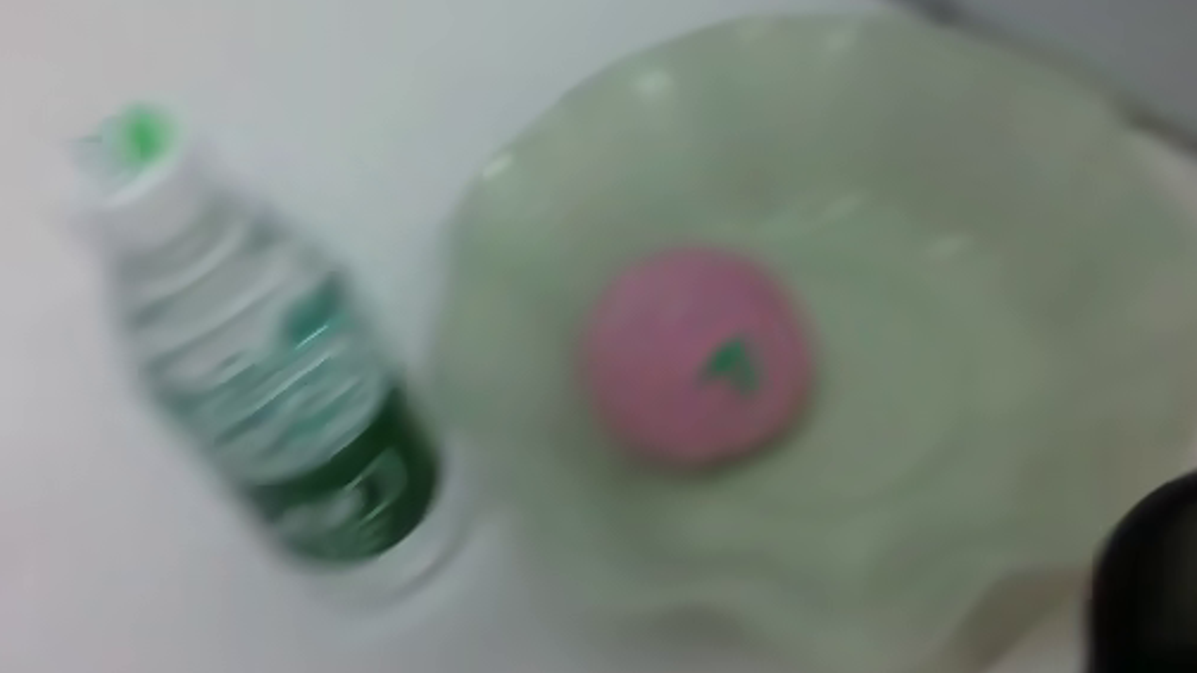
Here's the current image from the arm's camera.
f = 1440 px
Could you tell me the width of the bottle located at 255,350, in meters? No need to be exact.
It's about 0.05 meters across.
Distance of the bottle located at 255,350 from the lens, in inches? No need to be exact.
Approximately 14 inches.
